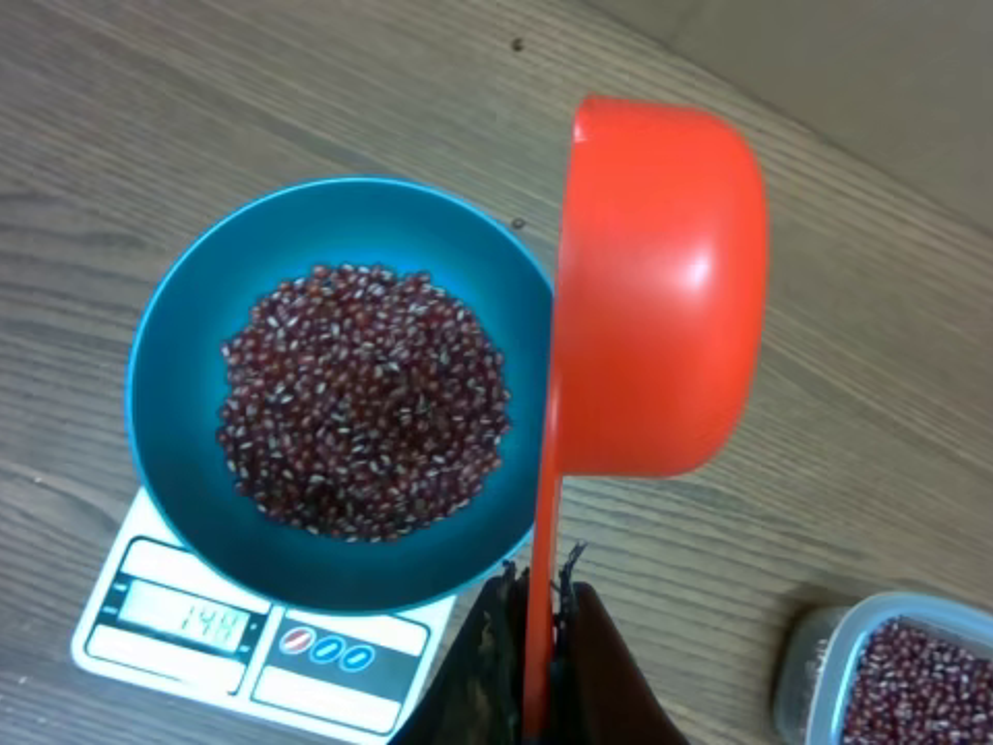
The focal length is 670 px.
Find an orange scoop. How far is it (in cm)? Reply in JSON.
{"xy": [667, 214], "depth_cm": 8.2}
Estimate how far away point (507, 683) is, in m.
0.065
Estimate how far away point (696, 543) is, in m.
0.388
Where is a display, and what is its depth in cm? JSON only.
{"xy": [160, 609], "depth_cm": 29.7}
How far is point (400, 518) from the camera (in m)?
0.298
